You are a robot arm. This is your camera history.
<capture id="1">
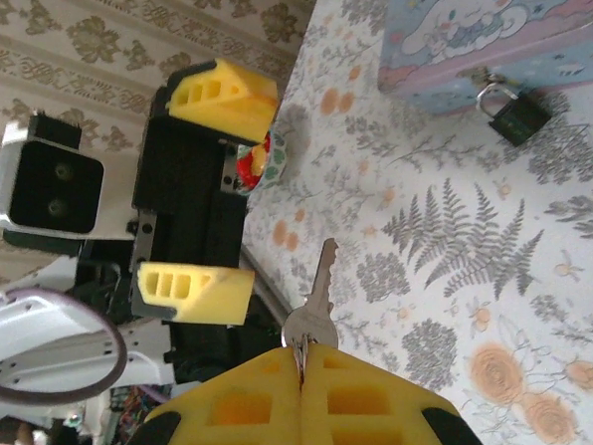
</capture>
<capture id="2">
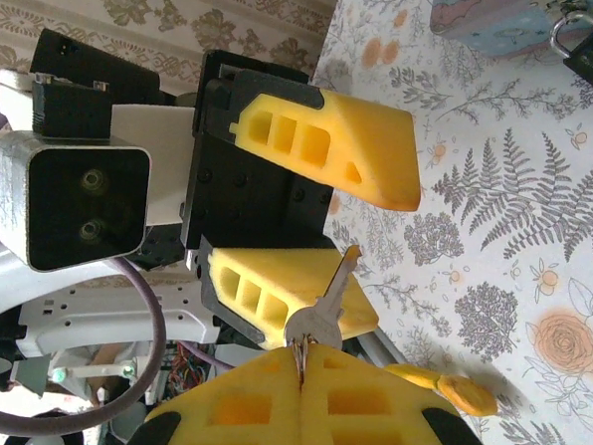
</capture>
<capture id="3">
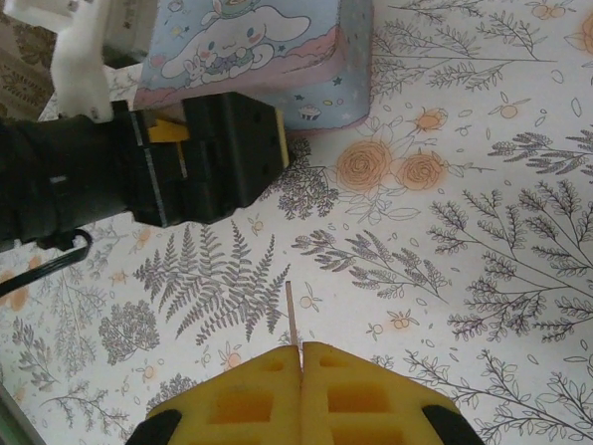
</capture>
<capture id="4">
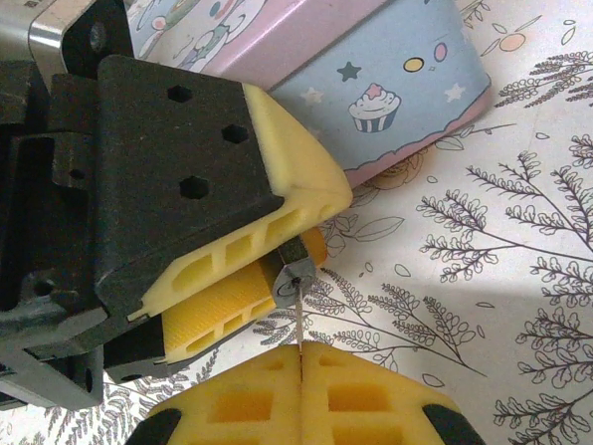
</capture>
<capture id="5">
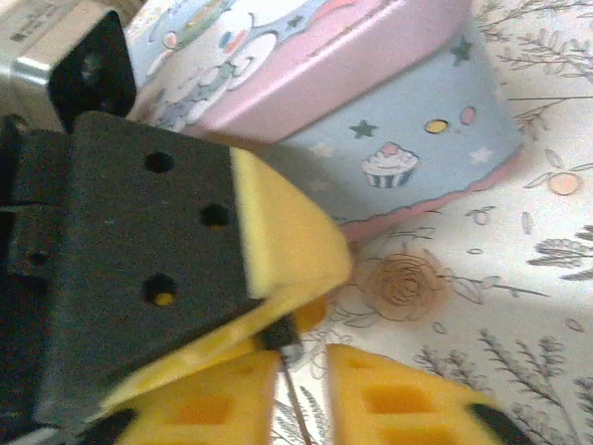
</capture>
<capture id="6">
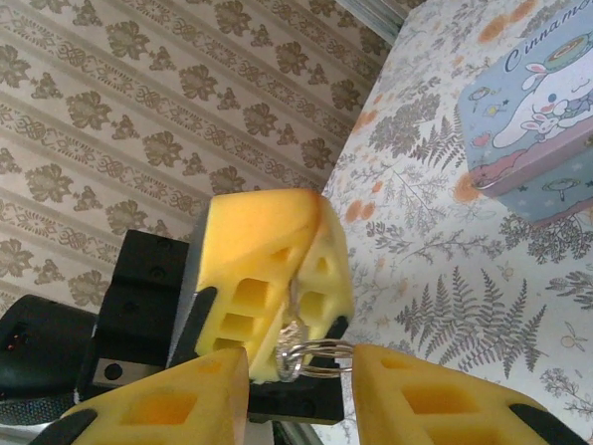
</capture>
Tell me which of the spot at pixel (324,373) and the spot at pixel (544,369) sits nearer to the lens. spot at pixel (324,373)
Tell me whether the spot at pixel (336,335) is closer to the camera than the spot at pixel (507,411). no
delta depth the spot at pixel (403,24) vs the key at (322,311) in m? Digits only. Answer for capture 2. 0.338
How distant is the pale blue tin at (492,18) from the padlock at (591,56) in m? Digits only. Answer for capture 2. 0.067
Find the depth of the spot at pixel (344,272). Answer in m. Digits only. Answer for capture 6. 0.117
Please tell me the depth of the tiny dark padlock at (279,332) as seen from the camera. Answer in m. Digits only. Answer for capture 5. 0.095
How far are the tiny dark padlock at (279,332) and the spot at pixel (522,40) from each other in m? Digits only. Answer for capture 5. 0.169
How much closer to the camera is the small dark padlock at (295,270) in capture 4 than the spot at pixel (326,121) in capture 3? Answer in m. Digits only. 0.180
